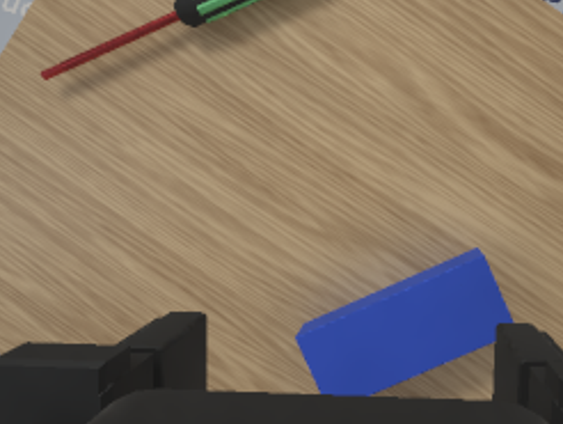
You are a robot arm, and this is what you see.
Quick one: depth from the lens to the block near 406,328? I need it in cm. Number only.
23
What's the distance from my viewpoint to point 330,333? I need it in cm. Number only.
24
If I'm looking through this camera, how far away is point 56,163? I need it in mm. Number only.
285
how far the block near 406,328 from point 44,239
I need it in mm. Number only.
176
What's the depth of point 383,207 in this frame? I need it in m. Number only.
0.25
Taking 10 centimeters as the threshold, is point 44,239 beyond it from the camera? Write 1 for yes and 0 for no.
1
